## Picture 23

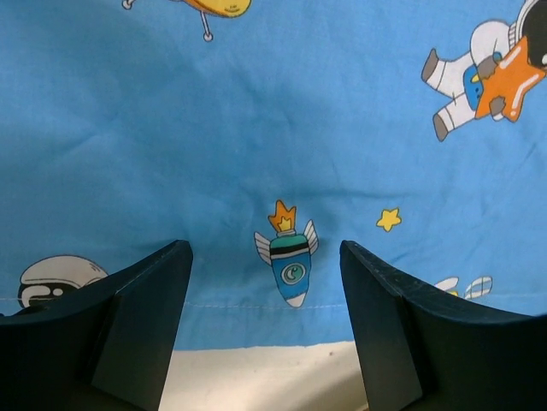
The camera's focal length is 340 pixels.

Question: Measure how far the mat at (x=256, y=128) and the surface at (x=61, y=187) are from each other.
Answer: 8.0 cm

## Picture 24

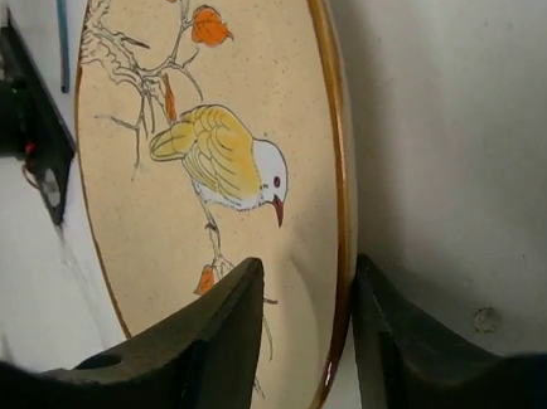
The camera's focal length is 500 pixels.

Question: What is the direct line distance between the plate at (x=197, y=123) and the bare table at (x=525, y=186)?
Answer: 12.9 cm

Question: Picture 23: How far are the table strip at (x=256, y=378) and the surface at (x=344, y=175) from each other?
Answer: 11.5 cm

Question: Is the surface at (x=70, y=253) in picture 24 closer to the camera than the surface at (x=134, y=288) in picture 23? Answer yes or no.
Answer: no

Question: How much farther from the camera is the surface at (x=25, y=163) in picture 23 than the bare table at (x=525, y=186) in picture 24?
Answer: 2.1 cm

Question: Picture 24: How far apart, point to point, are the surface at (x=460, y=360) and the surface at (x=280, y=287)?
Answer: 9.9 cm

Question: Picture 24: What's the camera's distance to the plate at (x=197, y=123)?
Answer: 19.7 cm

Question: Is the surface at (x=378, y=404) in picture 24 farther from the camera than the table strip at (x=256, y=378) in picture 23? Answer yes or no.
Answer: no

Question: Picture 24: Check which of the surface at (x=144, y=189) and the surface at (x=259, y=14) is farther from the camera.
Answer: the surface at (x=144, y=189)

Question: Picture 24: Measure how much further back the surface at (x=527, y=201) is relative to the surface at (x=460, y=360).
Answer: 3.2 cm

